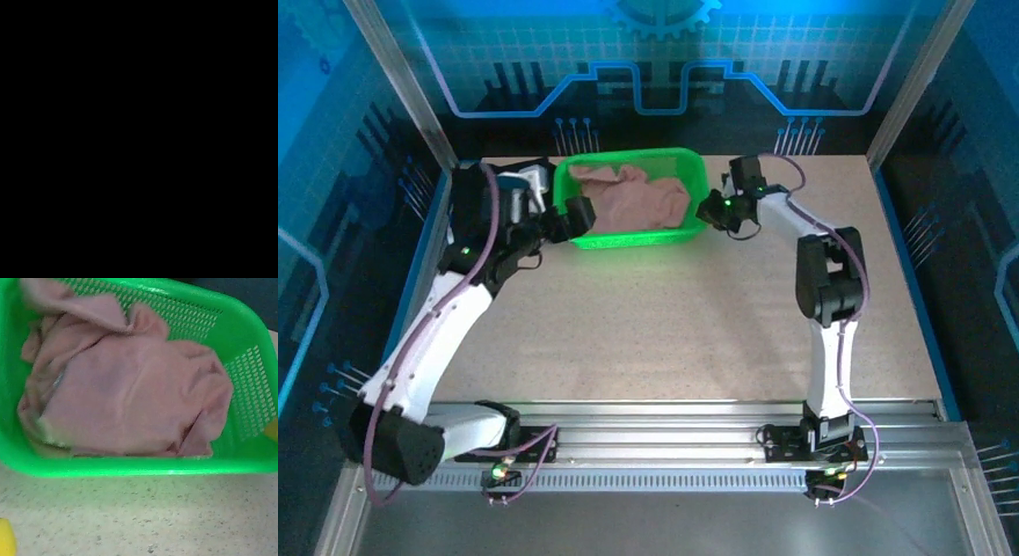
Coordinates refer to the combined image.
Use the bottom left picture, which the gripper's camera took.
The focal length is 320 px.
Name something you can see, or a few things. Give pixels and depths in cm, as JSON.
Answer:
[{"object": "dusty-pink short-sleeved cloth t-shirt", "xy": [125, 392], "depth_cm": 36.0}]

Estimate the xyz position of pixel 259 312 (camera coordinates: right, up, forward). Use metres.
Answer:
(0.239, 0.206, 0.605)

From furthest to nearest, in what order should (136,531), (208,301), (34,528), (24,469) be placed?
(208,301) > (136,531) > (34,528) > (24,469)

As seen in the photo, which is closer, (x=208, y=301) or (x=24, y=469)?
(x=24, y=469)

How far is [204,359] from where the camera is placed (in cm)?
47.3

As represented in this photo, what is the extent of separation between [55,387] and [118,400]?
0.069 metres

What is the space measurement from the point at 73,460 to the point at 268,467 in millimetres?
230

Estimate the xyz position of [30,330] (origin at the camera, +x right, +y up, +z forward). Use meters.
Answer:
(-0.134, 0.107, 0.406)

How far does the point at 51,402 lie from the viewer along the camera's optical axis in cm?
33.6

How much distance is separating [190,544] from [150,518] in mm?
62

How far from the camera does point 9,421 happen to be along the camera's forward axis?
0.339 m

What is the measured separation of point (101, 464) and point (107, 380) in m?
0.106

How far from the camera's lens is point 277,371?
1.418ft

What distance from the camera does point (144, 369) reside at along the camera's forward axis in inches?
15.17

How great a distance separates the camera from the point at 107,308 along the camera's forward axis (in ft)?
1.272

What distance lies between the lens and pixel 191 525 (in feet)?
1.314

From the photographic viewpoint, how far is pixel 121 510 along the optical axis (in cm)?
37.6
